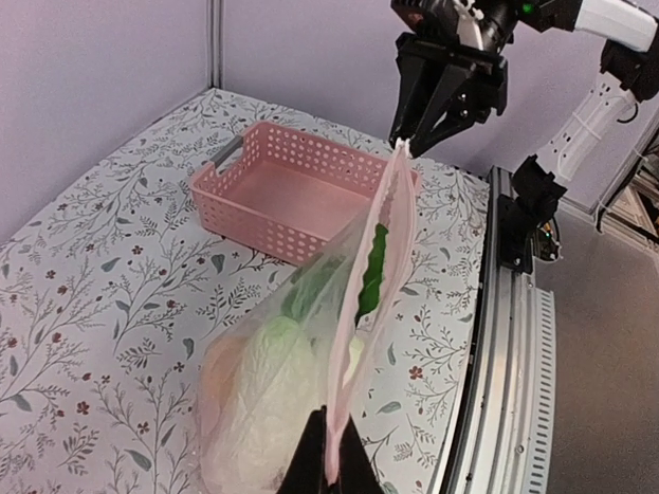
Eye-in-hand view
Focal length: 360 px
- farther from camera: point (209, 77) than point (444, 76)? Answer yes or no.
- Yes
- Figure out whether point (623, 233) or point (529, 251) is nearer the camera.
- Point (529, 251)
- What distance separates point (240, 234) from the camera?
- About 48.7 cm
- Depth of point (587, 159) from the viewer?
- About 64.5 cm
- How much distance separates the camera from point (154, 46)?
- About 60.9 cm
